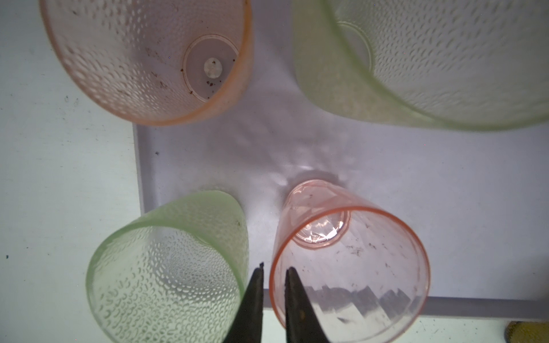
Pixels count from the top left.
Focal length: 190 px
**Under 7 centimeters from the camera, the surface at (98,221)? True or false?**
False

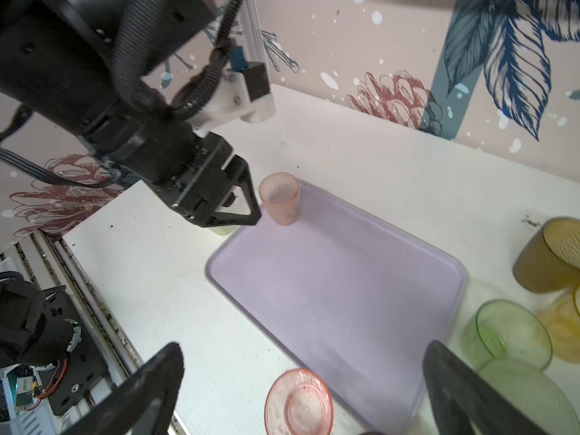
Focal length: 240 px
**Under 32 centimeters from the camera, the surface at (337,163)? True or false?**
False

